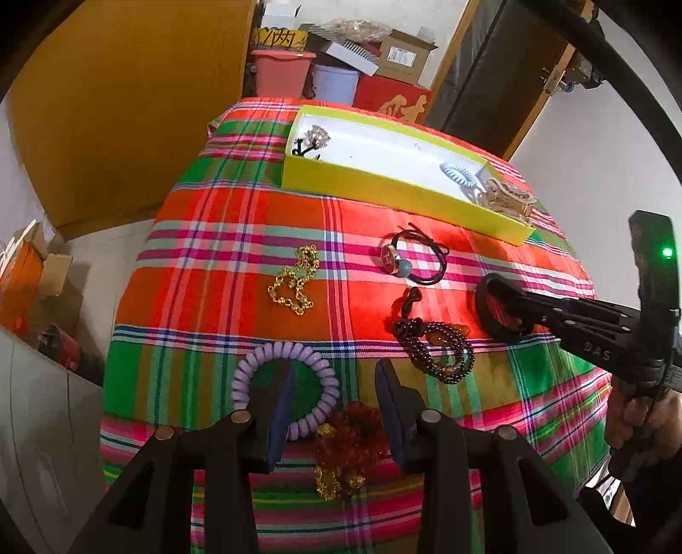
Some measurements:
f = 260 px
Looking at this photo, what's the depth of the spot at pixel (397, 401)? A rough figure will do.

3 inches

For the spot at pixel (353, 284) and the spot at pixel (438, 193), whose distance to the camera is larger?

the spot at pixel (438, 193)

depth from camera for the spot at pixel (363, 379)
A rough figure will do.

5 inches

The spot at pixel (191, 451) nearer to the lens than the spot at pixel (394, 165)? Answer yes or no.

yes

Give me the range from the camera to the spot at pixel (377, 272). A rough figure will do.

7 inches

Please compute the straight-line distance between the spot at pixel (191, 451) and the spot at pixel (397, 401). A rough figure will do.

3 inches

